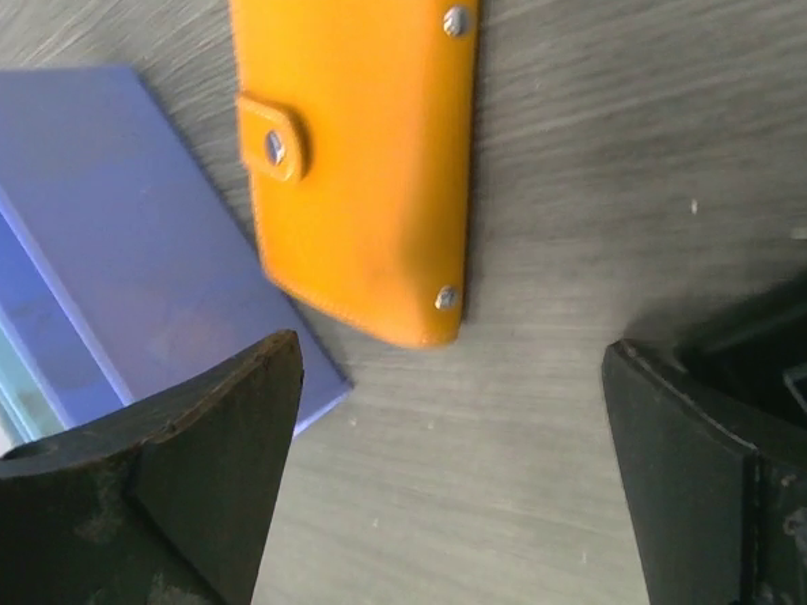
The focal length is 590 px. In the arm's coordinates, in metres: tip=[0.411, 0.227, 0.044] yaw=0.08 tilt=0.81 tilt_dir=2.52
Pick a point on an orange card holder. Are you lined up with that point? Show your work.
Orange card holder: at (353, 23)
Going straight down, the gripper lands at: (514, 310)
Offset right in the picture ≈ -0.038 m
Offset up in the picture ≈ 0.076 m
Picture right, in the arm's axes = (cos(yaw), sin(yaw)) = (cos(0.08), sin(0.08)) = (0.997, 0.080)
Picture up, in the arm's axes = (-sin(yaw), cos(yaw)) = (-0.080, 0.997)
Move = offset right × picture right + offset up × picture up = -0.038 × (0.997, 0.080) + 0.076 × (-0.080, 0.997) = (-0.044, 0.073) m
Goal = tip + move = (0.411, 0.227) + (-0.044, 0.073) = (0.367, 0.300) m
Distance to move = √((-0.044)² + 0.073²) = 0.085 m
Lined up (within 0.02 m)? 0.085 ≥ 0.02, so no
